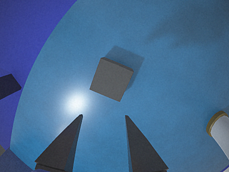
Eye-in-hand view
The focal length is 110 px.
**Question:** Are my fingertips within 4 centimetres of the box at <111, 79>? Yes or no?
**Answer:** no

